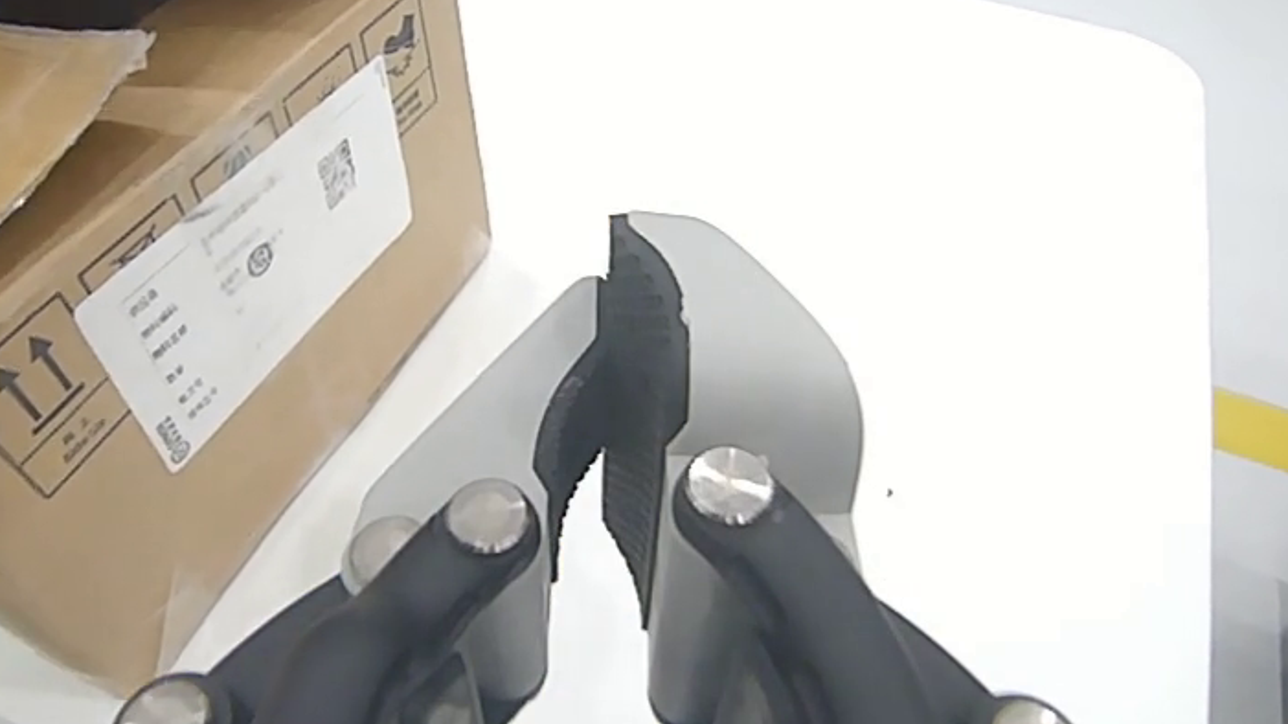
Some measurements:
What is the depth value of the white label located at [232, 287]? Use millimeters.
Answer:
~267 millimetres.
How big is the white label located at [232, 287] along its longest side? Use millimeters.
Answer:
~124 millimetres.
